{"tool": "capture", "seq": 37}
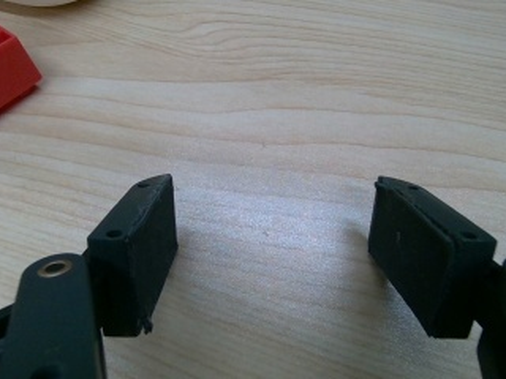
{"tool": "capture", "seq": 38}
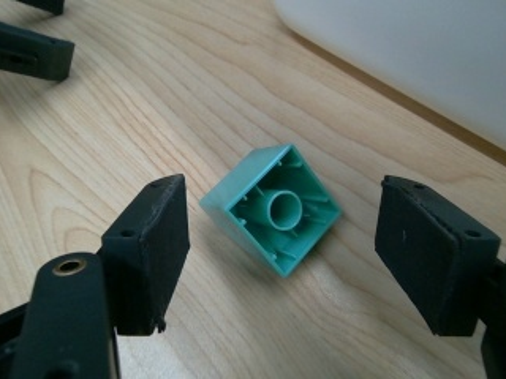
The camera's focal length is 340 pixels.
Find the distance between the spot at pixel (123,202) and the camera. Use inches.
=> 6 inches
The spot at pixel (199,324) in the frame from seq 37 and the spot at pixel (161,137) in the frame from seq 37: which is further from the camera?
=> The spot at pixel (161,137) in the frame from seq 37
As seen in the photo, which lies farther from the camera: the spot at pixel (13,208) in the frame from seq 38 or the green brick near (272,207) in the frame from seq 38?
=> The spot at pixel (13,208) in the frame from seq 38
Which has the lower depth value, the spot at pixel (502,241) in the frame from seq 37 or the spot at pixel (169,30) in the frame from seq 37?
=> The spot at pixel (502,241) in the frame from seq 37
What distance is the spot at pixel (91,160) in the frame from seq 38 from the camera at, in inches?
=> 7 inches
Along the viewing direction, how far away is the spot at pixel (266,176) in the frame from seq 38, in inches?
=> 5 inches
